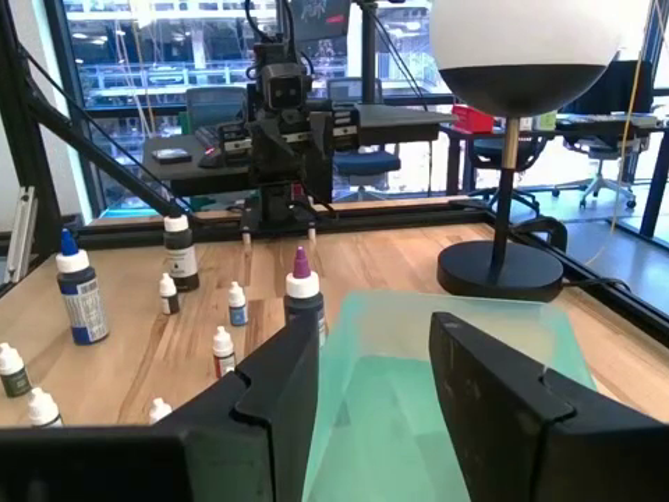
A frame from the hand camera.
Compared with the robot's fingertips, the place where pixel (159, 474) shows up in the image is lower.
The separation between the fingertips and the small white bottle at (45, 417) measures 32.6cm.
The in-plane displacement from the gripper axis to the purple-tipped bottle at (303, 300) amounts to 3.8cm left and 11.0cm down.
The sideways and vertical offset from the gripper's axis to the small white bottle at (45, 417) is 22.2cm left and 17.1cm down.
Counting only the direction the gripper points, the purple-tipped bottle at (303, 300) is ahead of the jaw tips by 23.6cm.
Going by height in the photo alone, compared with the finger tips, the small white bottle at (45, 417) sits lower.
